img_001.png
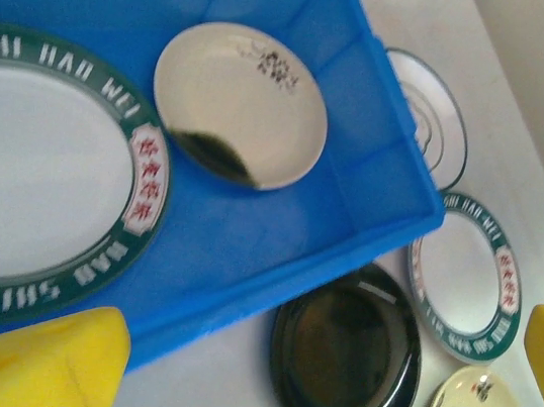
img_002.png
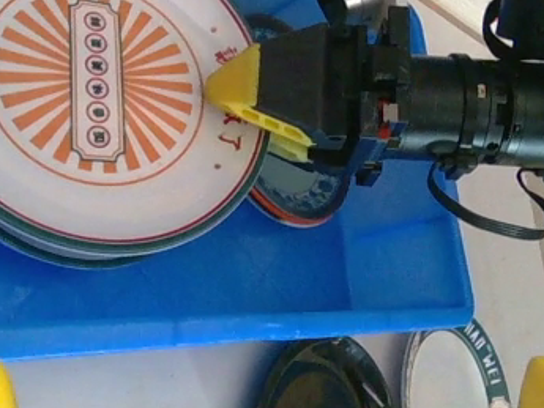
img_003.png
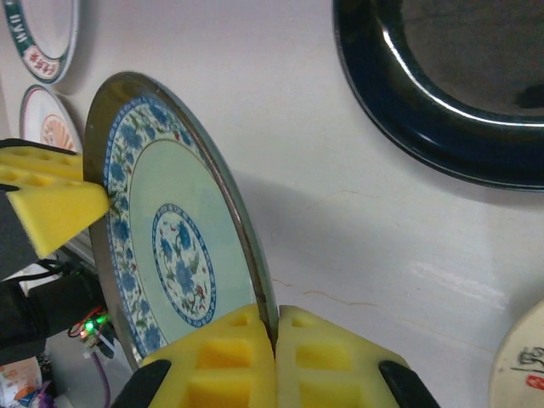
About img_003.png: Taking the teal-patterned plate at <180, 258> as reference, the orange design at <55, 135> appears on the left side in the photo.
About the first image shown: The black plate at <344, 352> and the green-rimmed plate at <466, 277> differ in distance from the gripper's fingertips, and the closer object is the black plate.
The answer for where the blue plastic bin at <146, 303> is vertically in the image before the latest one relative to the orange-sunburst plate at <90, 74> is down.
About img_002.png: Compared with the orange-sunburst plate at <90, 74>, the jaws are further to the right in the image.
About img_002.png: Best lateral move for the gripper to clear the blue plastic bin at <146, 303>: right.
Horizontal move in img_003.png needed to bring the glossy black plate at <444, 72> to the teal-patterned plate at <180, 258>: left.
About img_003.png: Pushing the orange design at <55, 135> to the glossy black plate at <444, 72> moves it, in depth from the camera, closer
